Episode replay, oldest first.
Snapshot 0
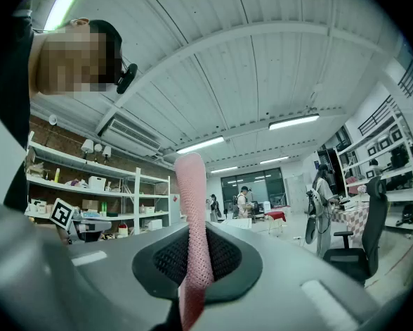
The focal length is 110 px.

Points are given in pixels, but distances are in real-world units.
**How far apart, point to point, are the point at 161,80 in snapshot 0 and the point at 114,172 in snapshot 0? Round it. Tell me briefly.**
1.8 metres

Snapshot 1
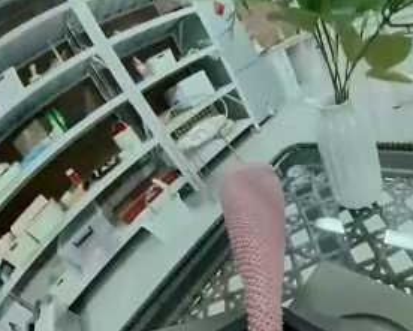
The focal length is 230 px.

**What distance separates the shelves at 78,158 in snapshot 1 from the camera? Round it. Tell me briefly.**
2.2 metres, roughly.

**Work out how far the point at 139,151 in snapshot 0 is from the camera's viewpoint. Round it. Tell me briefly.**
2.5 metres from the camera.

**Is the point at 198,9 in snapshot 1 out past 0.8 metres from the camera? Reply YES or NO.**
YES

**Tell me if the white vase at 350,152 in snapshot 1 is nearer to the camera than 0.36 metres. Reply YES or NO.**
YES

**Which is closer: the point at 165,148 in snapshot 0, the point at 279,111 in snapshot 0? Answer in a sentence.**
The nearer one is the point at 279,111 in snapshot 0.

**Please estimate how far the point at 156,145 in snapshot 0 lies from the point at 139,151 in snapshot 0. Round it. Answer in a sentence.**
I'd say 0.5 metres.

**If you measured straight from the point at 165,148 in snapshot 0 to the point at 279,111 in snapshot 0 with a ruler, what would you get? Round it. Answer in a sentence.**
My estimate is 3.1 metres.

